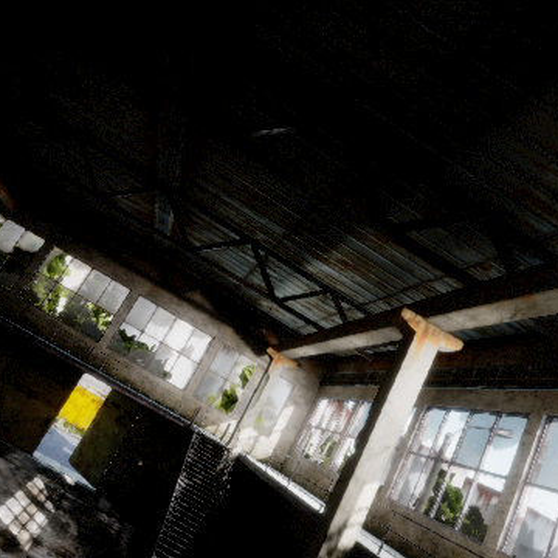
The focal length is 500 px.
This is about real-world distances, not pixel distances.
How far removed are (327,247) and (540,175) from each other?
235 inches

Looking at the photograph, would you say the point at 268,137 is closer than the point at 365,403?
Yes

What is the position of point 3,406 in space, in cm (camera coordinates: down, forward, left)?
(507, 1877, 1091)

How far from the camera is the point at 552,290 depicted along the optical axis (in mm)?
6169

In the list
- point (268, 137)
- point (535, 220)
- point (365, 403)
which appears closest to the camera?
point (535, 220)

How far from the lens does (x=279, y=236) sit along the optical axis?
13522 mm

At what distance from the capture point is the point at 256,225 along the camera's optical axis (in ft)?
44.8

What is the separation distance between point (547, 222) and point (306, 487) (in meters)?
12.9

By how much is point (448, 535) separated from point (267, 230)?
26.9ft

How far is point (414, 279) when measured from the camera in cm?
1182

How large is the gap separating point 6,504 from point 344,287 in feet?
36.2

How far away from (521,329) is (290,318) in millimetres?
10215

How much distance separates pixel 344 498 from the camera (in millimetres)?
7873

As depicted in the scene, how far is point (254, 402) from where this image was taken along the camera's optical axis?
17766 mm

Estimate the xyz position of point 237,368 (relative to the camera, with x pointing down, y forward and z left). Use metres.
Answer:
(13.21, 72.69, 6.29)

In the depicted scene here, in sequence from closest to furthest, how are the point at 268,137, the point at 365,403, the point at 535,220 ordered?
the point at 535,220
the point at 268,137
the point at 365,403

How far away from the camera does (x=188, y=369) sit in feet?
241

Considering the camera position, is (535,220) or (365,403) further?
(365,403)

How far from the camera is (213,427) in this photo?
67.0 ft

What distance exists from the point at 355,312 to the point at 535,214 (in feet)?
27.1

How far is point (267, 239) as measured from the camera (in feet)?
46.5

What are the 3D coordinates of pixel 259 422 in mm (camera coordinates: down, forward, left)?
(12515, 42976, 1829)

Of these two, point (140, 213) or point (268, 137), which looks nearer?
point (268, 137)
